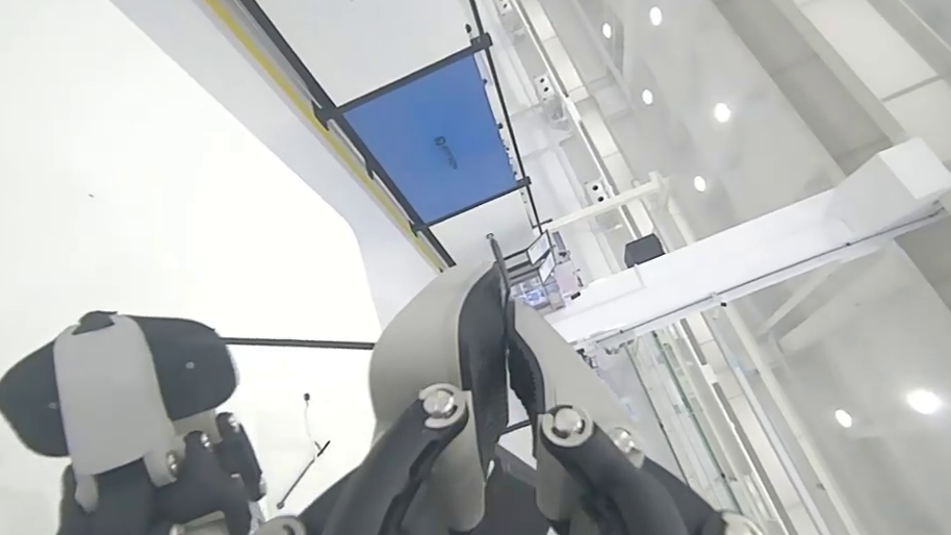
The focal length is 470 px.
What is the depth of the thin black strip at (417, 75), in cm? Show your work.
True span ≈ 86.3 cm
Endpoints: (343, 112), (490, 39)
Span in pixels = √((490 − 343)² + (112 − 39)²) = 164 px
Distance from the camera = focal length × true span / span in pixels = 470 × 86.3 / 164 = 247.3 cm
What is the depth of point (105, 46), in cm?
37.6
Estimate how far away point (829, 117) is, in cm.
341.6
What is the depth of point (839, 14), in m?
3.06
